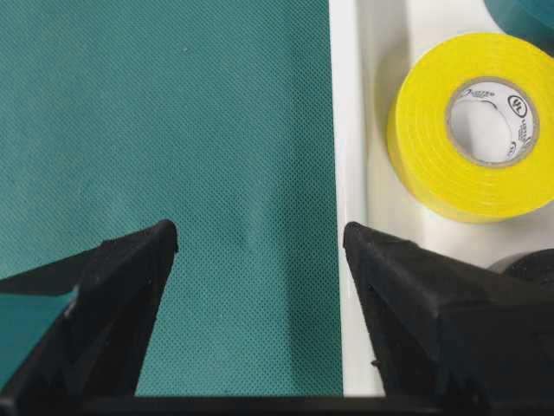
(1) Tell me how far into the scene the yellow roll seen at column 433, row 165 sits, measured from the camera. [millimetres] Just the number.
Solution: 213
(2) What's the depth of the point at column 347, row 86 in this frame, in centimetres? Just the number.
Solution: 19.2
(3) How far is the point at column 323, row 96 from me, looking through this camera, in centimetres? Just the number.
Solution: 23.7
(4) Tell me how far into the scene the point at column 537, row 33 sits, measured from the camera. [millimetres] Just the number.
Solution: 227
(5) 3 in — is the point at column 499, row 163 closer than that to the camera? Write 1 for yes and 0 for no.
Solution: 0
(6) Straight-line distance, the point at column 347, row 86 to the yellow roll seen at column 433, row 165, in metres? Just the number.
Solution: 0.048
